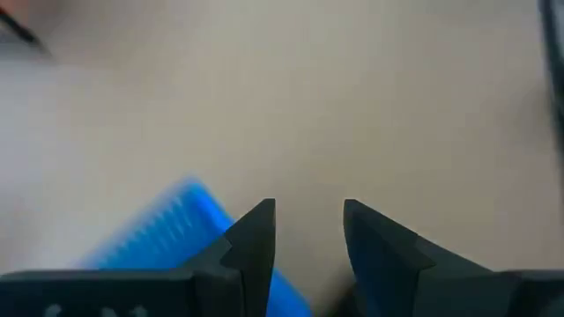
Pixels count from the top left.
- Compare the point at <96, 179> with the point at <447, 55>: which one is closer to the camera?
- the point at <96, 179>
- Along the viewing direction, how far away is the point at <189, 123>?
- 28.2 cm
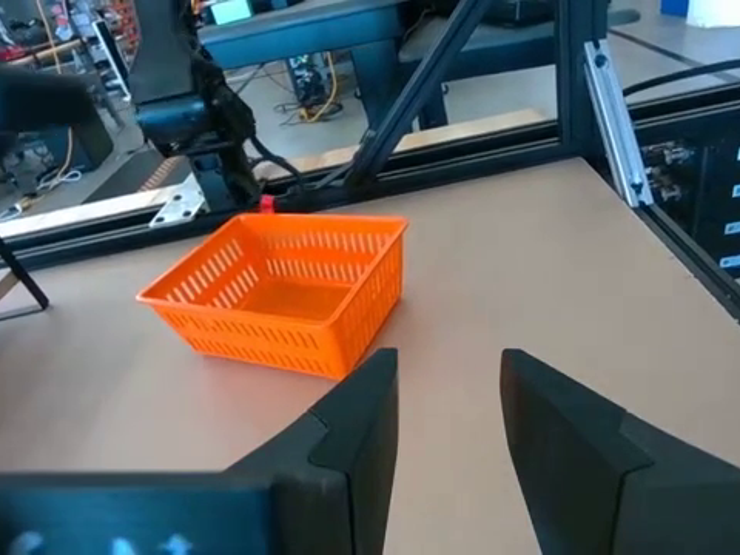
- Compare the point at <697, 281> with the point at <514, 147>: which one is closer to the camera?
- the point at <697, 281>
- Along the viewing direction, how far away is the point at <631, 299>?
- 29.5 cm
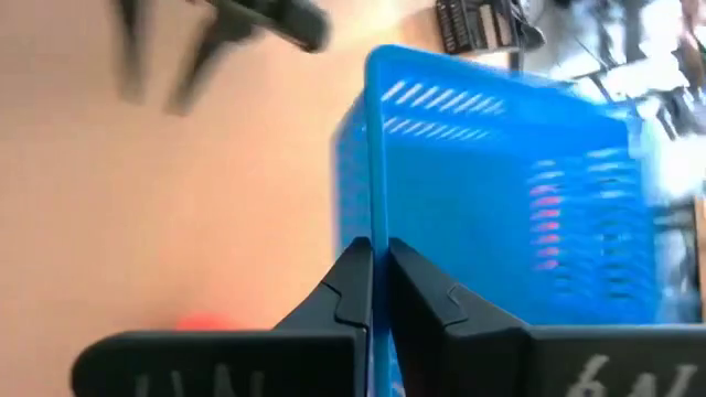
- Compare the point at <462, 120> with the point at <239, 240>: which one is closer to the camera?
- the point at <462, 120>
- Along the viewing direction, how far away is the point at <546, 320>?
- 19.8 cm
